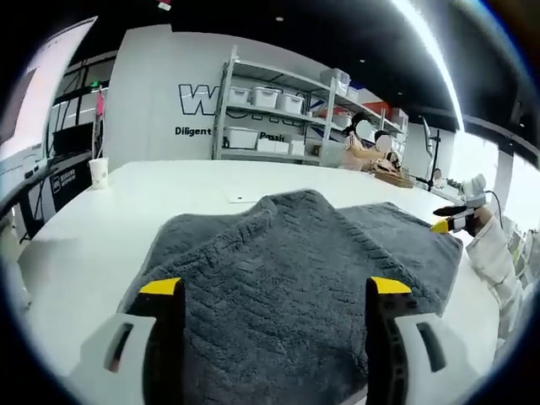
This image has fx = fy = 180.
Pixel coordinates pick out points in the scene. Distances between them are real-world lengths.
Straight-line distance, the spot at (x=365, y=192) to the spot at (x=181, y=256): 2.3 feet.
Looking through the camera, the spot at (x=334, y=56) is about 7.5 feet away.
The actual distance between the spot at (x=334, y=56) and the spot at (x=369, y=100) is close to 6.0 feet.
From the look of it, the spot at (x=369, y=100) is 11.6 feet from the camera.
The camera is separated from the spot at (x=305, y=126) by 9.6 feet.
